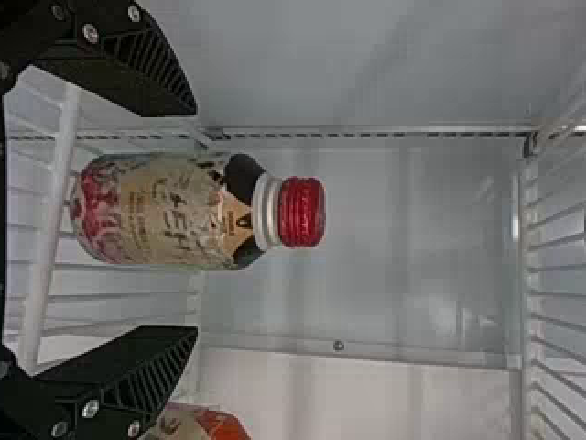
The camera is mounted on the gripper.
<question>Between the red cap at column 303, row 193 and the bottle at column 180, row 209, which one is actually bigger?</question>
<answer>The bottle.</answer>
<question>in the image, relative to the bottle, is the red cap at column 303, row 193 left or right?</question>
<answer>Right.</answer>
